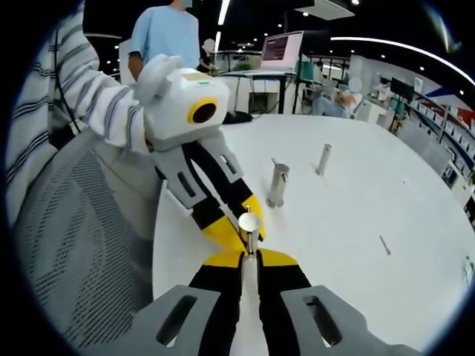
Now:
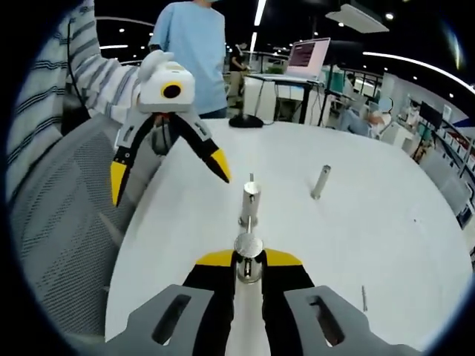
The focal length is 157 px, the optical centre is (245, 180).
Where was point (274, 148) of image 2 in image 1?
[270, 138]
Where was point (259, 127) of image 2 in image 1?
[249, 121]
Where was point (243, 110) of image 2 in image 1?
hidden
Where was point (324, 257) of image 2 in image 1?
[344, 219]
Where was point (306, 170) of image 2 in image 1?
[304, 153]
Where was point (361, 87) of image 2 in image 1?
[328, 72]
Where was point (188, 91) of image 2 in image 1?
moved
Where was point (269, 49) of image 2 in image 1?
[234, 46]
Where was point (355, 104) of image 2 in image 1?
[326, 89]
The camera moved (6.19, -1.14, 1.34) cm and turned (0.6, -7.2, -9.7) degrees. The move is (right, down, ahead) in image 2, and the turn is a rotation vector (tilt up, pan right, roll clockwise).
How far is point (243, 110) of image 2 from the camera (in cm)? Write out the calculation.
In image 1: hidden, so can't triangulate
Estimated depth ≈ 200.5 cm
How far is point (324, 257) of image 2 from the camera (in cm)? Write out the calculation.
In image 1: (344, 219)
Lens distortion: too large to triangulate
Estimated depth ≈ 16.9 cm
